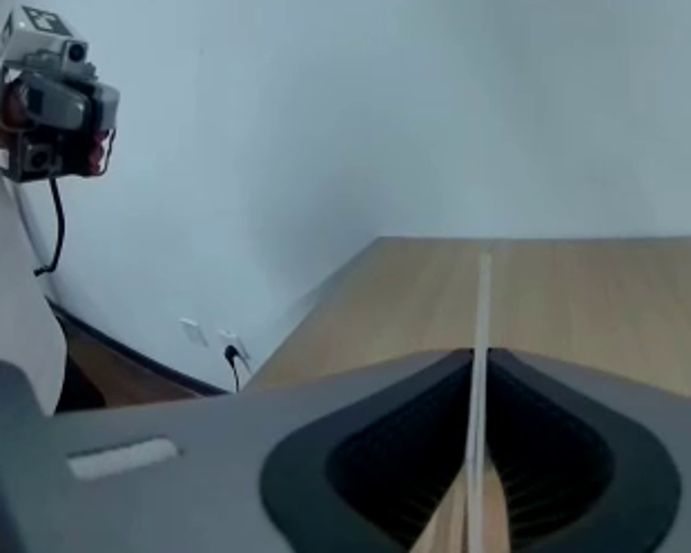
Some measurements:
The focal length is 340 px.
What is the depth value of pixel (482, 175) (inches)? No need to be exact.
It's roughly 18 in from the lens.
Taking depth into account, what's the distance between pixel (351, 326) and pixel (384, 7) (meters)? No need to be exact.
Approximately 0.46 m.
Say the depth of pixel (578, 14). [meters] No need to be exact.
Depth: 0.27 m.
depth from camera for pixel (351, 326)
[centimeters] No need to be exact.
Its depth is about 45 cm.
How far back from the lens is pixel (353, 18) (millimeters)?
Maybe 438 mm.
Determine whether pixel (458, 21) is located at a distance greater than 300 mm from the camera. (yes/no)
Yes.
